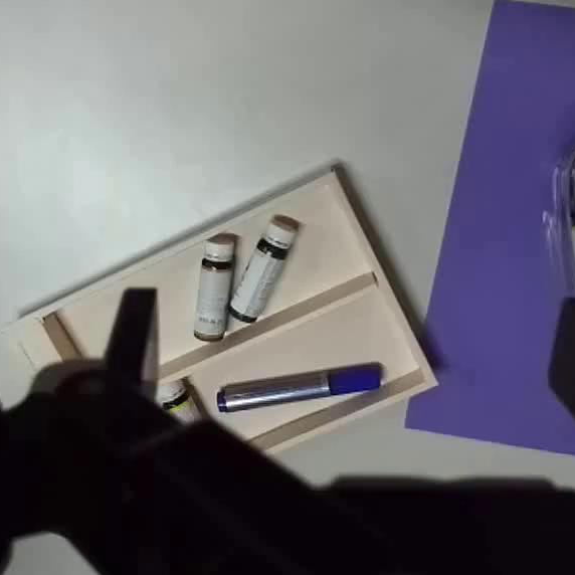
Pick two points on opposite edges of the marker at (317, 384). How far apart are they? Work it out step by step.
Physical size ≈ 13.0 cm
Edges: (216, 400), (382, 374)
Size in pixels = √((382 - 216)² + (400 - 374)²) = 168 px
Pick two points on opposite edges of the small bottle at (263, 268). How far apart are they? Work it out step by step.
Physical size ≈ 8.5 cm
Edges: (239, 320), (288, 217)
Size in pixels = √((288 - 239)² + (320 - 217)²) = 114 px
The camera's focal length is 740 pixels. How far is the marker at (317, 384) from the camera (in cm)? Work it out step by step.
Distance = focal length × physical size / size in pixels = 740 × 13.0 / 168 = 57.3 cm
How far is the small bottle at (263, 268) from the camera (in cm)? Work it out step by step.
Distance = focal length × physical size / size in pixels = 740 × 8.5 / 114 = 55.2 cm
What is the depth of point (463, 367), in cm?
57.1
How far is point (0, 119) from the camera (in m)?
0.558
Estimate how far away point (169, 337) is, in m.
0.587
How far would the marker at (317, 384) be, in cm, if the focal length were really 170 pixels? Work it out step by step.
Distance = focal length × physical size / size in pixels = 170 × 13.0 / 168 = 13.2 cm
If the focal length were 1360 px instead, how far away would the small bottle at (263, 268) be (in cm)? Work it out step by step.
Distance = focal length × physical size / size in pixels = 1360 × 8.5 / 114 = 101.4 cm
